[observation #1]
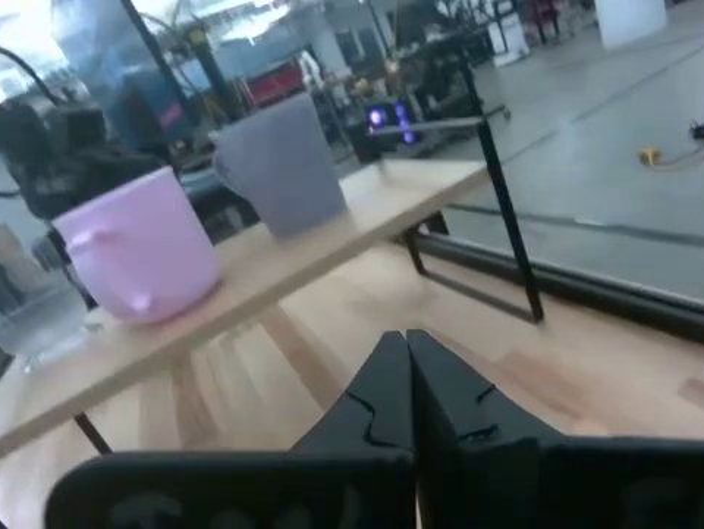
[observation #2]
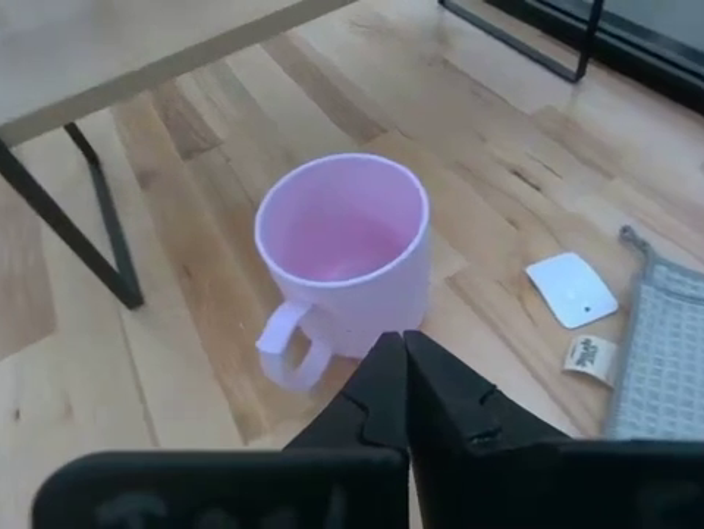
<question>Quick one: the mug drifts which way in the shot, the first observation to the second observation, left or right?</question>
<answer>right</answer>
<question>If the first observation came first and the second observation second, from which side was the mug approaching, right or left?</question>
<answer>left</answer>
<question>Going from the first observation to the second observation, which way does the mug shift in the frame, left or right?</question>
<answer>right</answer>
